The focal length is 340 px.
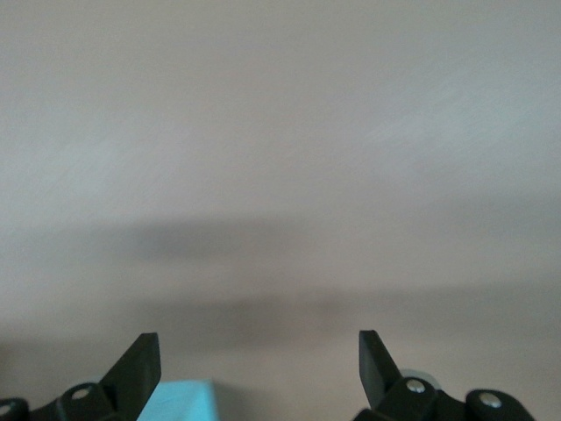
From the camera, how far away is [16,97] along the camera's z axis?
0.267 meters

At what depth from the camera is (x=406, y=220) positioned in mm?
245

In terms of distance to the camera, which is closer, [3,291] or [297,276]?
[297,276]

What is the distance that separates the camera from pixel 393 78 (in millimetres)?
237

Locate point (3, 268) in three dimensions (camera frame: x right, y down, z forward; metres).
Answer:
(-0.235, 0.048, 0.283)

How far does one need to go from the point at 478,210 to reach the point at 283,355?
181 millimetres

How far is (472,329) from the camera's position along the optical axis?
24.8 cm

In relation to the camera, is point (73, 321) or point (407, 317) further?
point (73, 321)

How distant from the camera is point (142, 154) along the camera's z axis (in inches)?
10.28

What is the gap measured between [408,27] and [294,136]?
10.8 cm

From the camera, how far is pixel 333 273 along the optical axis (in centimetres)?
25.5

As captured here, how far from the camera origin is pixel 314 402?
0.266m

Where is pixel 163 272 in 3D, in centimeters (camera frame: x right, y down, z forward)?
(-9.5, 4.8, 26.8)

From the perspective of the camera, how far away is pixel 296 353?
0.264m

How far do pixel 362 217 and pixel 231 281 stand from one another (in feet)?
0.363

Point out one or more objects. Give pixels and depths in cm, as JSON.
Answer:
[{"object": "light blue block", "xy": [181, 400], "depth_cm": 25.7}]

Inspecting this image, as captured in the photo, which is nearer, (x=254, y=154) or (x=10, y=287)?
(x=254, y=154)

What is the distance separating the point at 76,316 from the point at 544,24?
0.408 metres
